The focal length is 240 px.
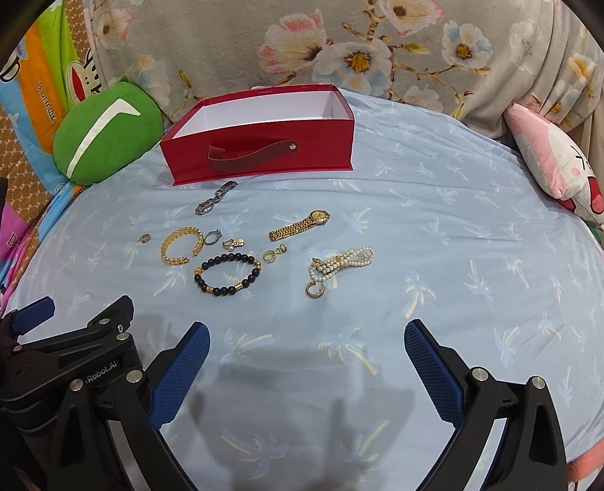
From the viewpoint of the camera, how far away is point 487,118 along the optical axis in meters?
0.497

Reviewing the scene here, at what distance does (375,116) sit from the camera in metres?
0.528

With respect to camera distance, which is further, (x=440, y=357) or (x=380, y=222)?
(x=380, y=222)

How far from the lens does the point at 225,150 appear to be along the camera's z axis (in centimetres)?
35.6

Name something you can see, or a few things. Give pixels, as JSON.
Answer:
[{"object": "pink pillow", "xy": [560, 167]}, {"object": "pearl strand", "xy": [339, 265]}, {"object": "floral blanket", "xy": [345, 46]}]

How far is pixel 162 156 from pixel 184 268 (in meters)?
0.401

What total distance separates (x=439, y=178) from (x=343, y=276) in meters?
0.293

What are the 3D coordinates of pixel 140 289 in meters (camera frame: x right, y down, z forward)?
(-0.192, 0.049, 0.238)

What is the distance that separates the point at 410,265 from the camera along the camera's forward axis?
9.68 inches

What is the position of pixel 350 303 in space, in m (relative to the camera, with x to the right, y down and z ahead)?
(0.045, 0.054, 0.219)

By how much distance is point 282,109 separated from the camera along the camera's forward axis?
524 millimetres

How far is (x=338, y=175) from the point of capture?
1.239ft

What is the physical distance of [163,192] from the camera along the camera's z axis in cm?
37.6

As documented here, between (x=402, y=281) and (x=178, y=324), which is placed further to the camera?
(x=402, y=281)

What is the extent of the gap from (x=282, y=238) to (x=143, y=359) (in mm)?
205

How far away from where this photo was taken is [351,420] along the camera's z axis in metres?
0.145

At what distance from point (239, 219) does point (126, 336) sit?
23.9 centimetres

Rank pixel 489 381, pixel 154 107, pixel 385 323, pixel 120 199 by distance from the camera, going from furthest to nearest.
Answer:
pixel 154 107
pixel 120 199
pixel 385 323
pixel 489 381
